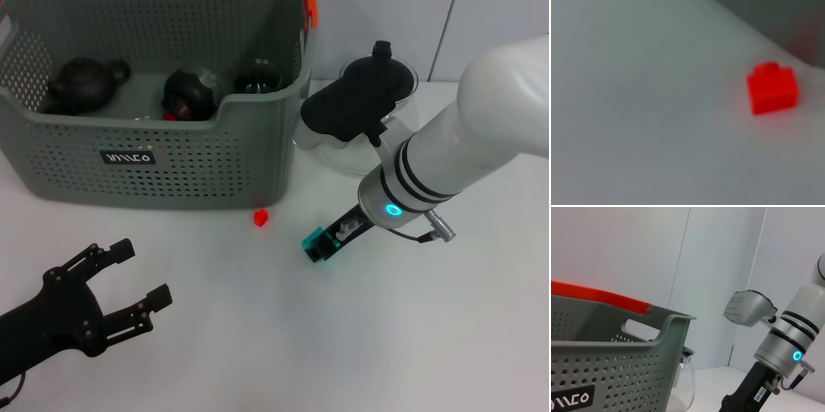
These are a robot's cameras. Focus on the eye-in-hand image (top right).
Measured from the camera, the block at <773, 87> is 21 centimeters away.
